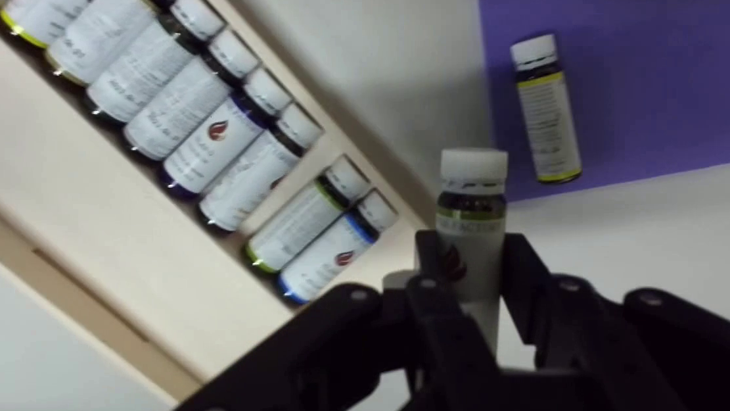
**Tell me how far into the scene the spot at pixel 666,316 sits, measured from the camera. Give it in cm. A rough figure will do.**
roughly 11 cm

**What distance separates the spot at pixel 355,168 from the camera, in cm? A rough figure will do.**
roughly 26 cm

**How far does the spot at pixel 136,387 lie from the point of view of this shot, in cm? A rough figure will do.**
roughly 31 cm

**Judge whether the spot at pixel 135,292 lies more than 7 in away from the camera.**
yes

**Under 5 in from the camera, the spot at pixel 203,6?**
no

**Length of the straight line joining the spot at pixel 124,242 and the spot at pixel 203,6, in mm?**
roughly 138 mm

